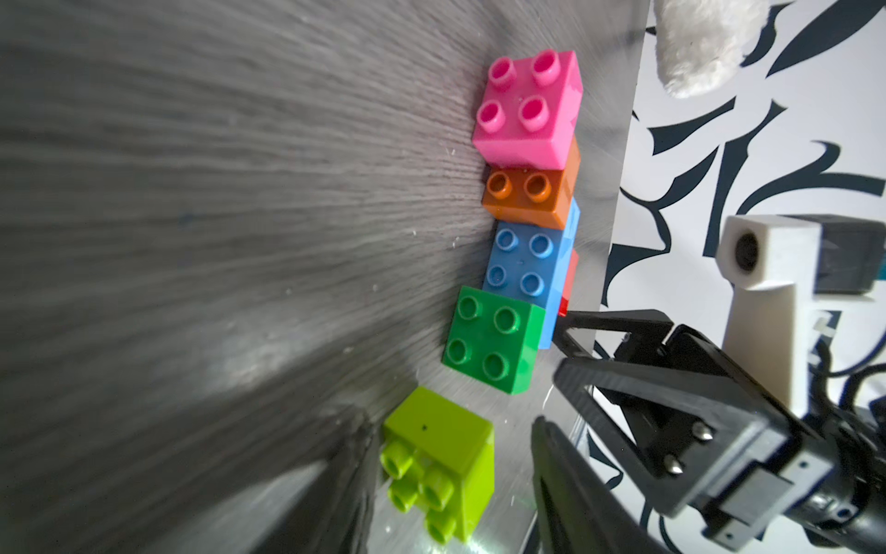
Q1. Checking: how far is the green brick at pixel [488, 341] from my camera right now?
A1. 11cm

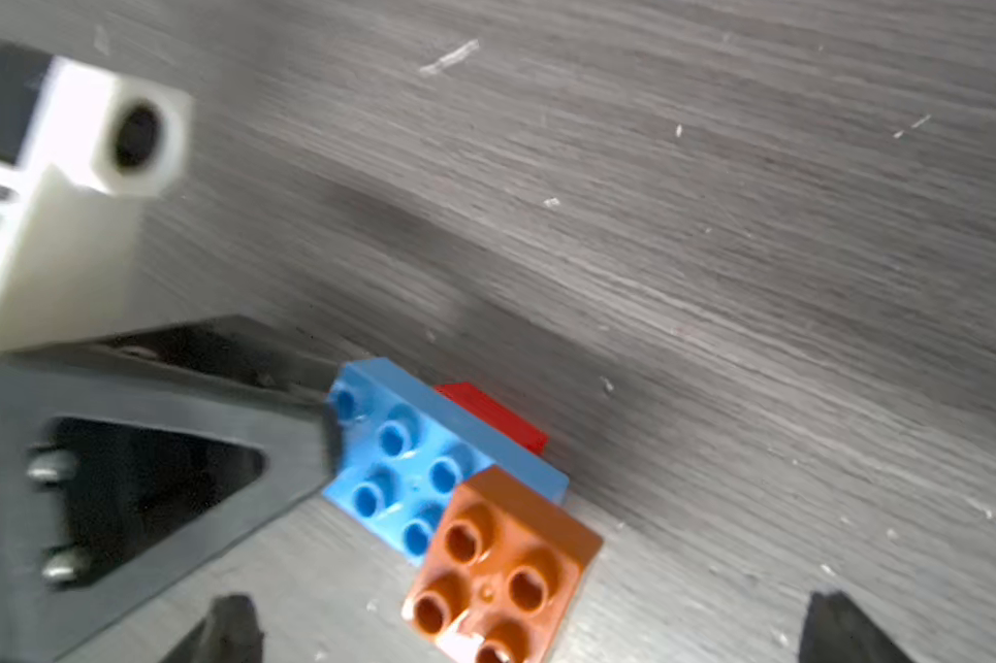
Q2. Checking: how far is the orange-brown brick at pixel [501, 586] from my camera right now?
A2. 14cm

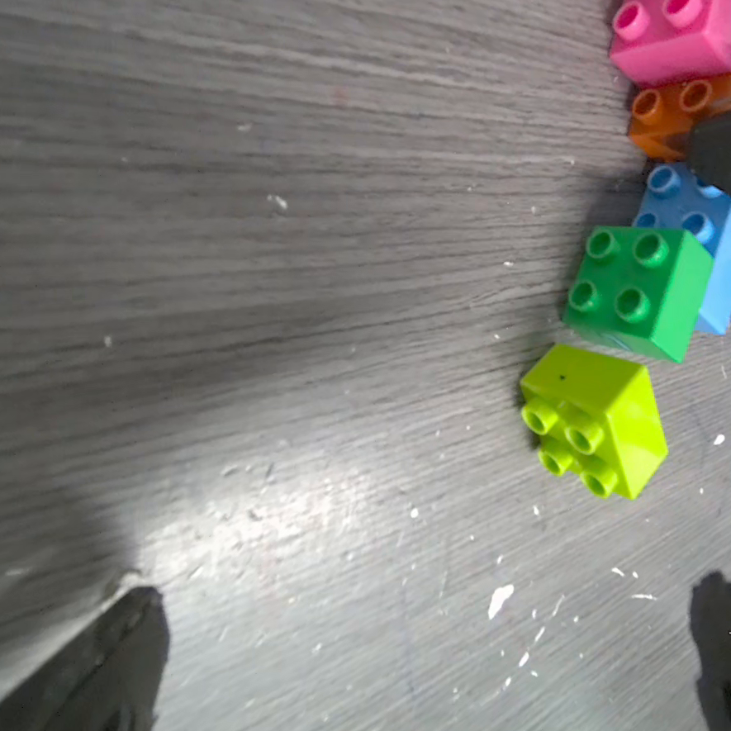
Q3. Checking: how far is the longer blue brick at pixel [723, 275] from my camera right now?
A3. 17cm

